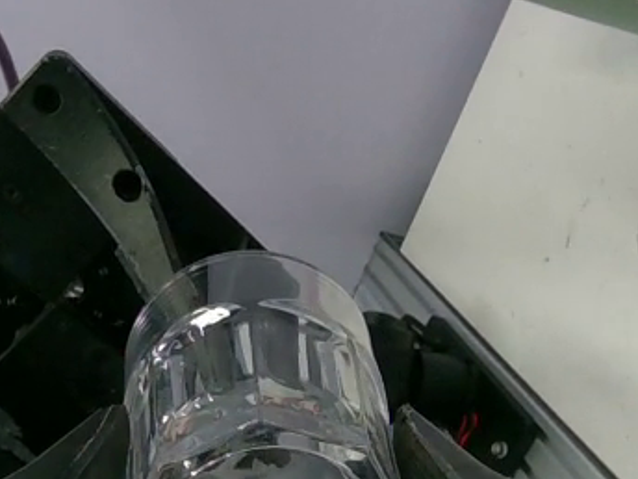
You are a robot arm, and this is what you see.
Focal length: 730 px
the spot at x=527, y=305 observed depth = 65 cm
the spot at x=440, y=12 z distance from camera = 84 cm
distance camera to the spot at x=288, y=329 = 15 cm
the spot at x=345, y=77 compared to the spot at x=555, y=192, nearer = The spot at x=555, y=192
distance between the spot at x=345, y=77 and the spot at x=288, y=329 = 72 cm
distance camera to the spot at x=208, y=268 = 17 cm
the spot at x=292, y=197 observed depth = 87 cm
